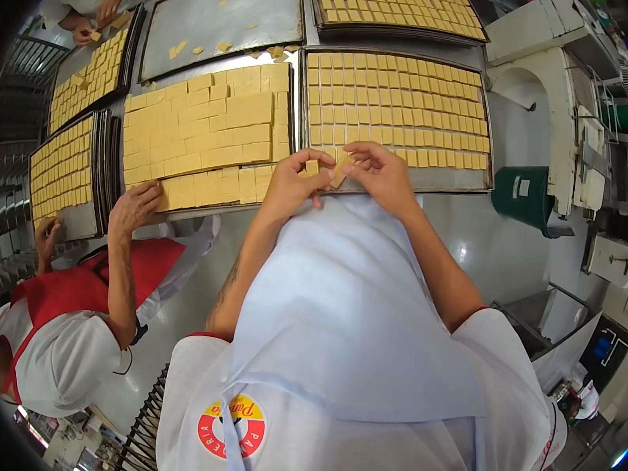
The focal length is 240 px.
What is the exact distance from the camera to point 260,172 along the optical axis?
18.62 inches

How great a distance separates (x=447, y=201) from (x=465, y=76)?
3.449 feet

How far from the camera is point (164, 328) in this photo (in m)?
1.437

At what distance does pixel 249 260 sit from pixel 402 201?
0.794 feet

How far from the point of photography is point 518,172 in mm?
1016

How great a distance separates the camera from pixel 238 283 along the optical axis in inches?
13.62

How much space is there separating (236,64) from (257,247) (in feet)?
1.372

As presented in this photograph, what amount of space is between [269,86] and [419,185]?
1.248 feet

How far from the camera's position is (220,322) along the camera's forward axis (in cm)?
33.9

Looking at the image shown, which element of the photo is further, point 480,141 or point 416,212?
point 480,141

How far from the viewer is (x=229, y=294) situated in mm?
347

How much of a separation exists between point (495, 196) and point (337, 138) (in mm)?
1432

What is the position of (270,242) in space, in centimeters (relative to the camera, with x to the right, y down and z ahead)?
(-6.6, 1.1, 36.6)

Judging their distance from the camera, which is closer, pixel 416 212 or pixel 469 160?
pixel 416 212

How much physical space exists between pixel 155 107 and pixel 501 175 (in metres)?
1.725

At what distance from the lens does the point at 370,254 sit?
0.320 metres

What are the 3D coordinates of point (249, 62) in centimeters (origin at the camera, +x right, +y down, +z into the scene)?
(-14.9, -38.1, 42.1)

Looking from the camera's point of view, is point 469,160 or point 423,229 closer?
point 423,229

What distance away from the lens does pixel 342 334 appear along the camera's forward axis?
0.207m

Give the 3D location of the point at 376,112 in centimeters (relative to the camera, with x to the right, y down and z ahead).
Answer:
(12.3, -25.0, 43.1)

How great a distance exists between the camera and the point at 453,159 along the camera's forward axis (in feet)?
1.455
